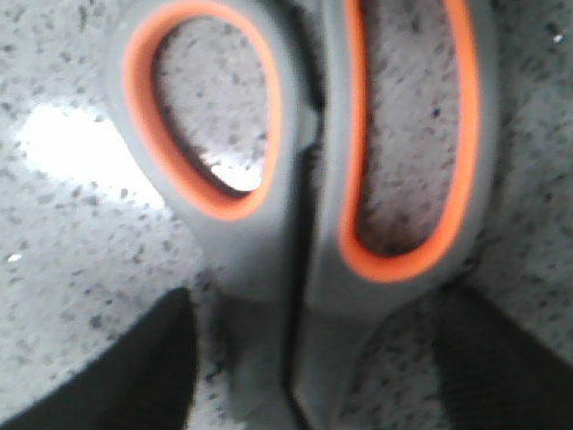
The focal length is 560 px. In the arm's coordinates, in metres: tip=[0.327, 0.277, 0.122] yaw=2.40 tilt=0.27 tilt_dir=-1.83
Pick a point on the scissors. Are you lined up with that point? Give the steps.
Scissors: at (302, 310)
Spot straight below the gripper: (328, 322)
Error right in the image ≈ -0.006 m
Error up in the image ≈ 0.002 m
Image right, in the arm's axes = (cos(yaw), sin(yaw)) = (cos(2.40), sin(2.40)) = (-0.737, 0.675)
Image up, in the arm's axes = (-sin(yaw), cos(yaw)) = (-0.675, -0.737)
Move = error right * image right + error up * image up = -0.006 * (-0.737, 0.675) + 0.002 * (-0.675, -0.737) = (0.003, -0.006) m
New position = tip + move = (0.327, 0.277) + (0.003, -0.006) = (0.330, 0.271) m
Distance to move = sqrt(0.003^2 + (-0.006)^2) = 0.007 m
Lined up (within 0.02 m)? 0.007 < 0.02, so yes
